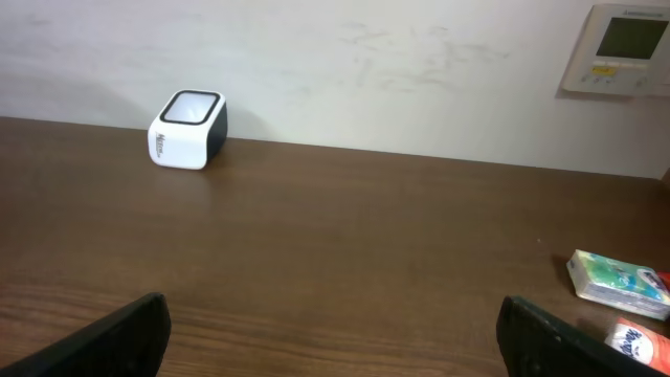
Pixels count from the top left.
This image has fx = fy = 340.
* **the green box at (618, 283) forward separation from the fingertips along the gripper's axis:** 186 millimetres
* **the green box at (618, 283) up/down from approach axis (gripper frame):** 147 millimetres down
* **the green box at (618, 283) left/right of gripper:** right
